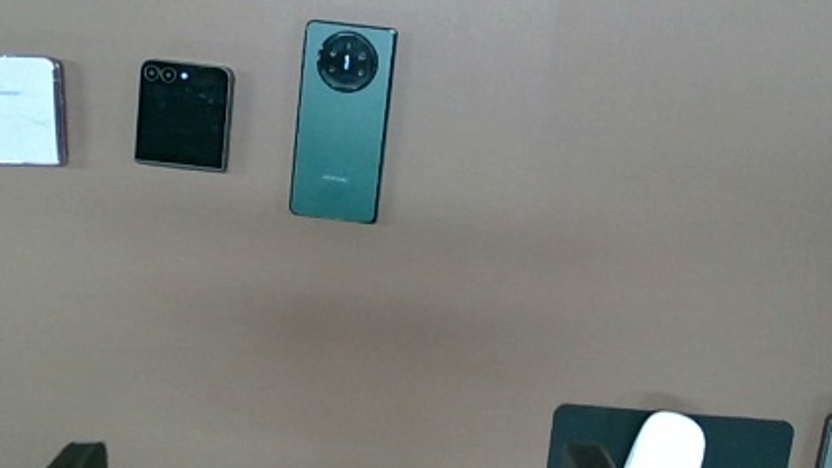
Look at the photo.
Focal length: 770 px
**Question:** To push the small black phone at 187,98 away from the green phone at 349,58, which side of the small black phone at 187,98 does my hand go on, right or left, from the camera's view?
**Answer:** right

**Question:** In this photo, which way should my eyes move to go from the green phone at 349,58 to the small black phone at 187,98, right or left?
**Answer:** left

